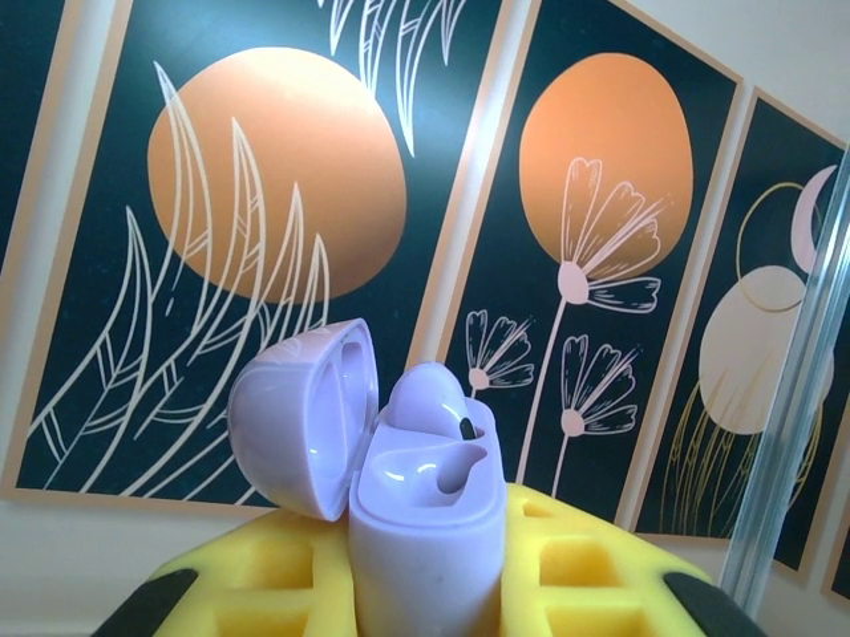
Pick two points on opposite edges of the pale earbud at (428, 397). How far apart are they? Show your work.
True size ≈ 1.2 cm
Edges: (392, 391), (465, 404)
Size in pixels = √((465 - 392)² + (404 - 391)²) = 74 px
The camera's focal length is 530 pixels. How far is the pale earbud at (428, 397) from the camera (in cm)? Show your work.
Distance = focal length · true size / size in pixels = 530 · 1.2 / 74 = 8.6 cm
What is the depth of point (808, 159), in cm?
75.1
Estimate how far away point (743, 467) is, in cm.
78.7
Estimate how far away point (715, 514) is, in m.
0.78
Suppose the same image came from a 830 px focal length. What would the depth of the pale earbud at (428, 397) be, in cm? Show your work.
Distance = focal length · true size / size in pixels = 830 · 1.2 / 74 = 13.5 cm
